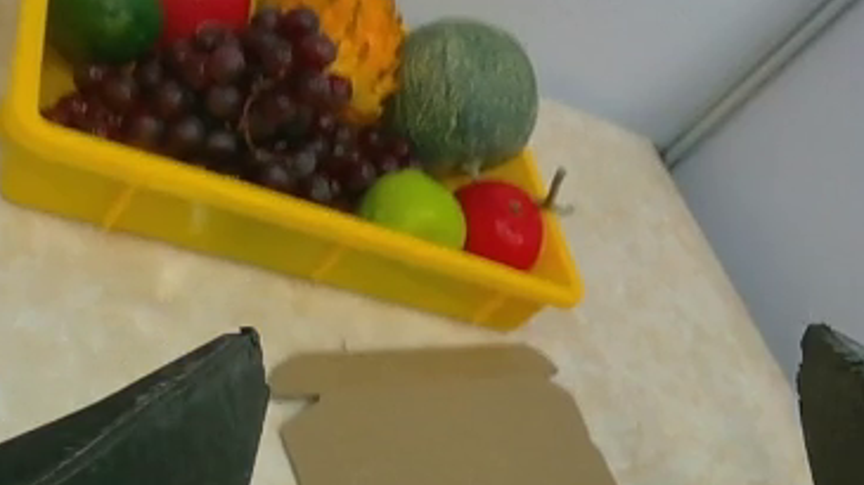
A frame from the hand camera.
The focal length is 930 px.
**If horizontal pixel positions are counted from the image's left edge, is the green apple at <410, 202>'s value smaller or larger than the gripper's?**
Smaller.

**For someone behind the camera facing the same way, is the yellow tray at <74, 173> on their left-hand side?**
Yes.

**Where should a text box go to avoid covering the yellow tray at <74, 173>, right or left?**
Right.

